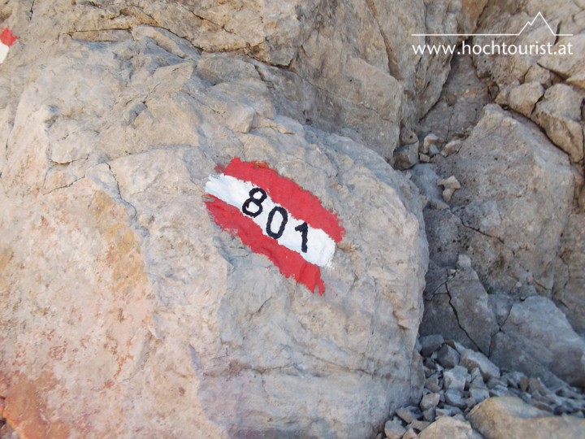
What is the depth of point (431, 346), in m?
4.211
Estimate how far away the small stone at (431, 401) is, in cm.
351.6
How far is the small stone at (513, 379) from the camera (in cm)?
388.8
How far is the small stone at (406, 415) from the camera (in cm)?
337.1
